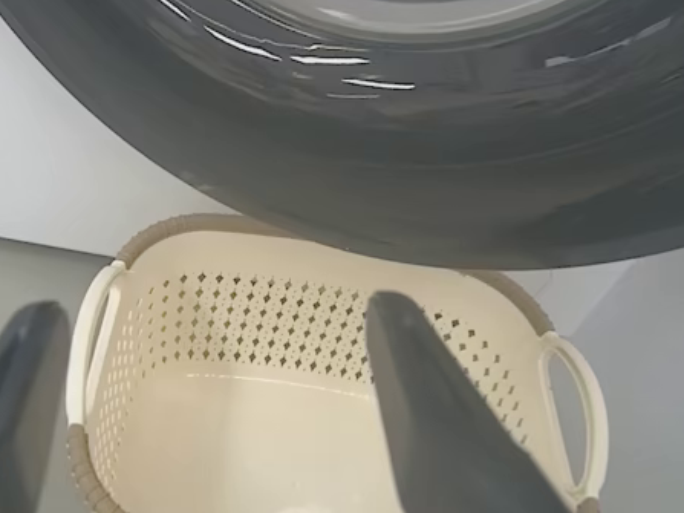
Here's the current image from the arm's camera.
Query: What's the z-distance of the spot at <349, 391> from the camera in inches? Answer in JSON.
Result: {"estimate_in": 23.9}
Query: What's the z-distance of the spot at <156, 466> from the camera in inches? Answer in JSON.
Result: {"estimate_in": 20.7}
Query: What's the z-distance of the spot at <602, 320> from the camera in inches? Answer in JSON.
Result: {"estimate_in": 29.6}
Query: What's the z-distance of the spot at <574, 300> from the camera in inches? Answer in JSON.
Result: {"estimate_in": 25.3}
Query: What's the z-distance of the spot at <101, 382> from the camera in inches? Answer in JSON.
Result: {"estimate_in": 16.8}
